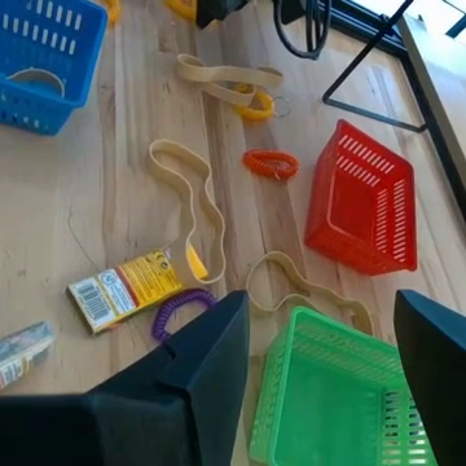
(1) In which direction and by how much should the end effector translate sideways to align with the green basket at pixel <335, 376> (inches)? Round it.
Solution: Best guess: 1 inch to the right.
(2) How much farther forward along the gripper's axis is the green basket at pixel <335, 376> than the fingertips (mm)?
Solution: Close to 210 millimeters.
